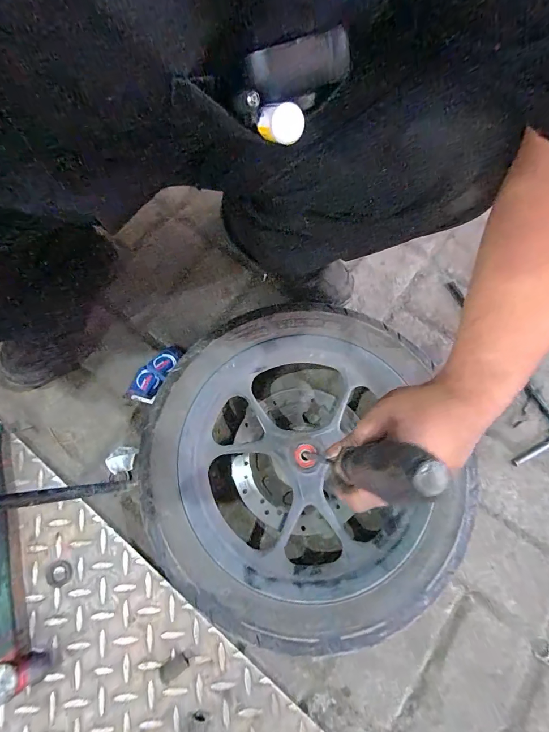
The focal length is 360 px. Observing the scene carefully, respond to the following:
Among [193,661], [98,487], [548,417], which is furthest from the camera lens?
[548,417]

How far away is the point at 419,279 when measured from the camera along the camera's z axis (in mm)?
655

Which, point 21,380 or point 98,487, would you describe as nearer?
point 98,487

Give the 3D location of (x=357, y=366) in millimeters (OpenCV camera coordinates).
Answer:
(118, 0, 507)

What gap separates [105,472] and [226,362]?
258 millimetres

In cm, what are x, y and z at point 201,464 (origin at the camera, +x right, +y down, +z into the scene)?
(-9.7, 13.2, 47.7)

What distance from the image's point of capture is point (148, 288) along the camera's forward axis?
0.644 meters

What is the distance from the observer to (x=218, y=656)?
1.514ft

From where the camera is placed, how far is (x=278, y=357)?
510 mm

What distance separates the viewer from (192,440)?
47.4 centimetres

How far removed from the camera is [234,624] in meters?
0.401

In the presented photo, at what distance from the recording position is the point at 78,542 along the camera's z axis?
500 mm

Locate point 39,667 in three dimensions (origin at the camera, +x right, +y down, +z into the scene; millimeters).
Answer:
(-294, 378, 446)

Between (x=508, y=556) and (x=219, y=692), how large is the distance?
42.9 cm

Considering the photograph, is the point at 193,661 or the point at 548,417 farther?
the point at 548,417

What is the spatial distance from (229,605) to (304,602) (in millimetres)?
85

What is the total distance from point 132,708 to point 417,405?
516 mm

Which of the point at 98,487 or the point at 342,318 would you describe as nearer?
the point at 98,487

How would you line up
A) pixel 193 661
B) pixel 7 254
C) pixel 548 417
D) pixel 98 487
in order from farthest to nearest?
pixel 548 417 > pixel 7 254 > pixel 193 661 > pixel 98 487

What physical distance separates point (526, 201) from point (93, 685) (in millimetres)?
682

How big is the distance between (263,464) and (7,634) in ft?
1.250

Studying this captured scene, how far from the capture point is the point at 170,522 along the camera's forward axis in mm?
429

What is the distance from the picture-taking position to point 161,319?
2.059ft
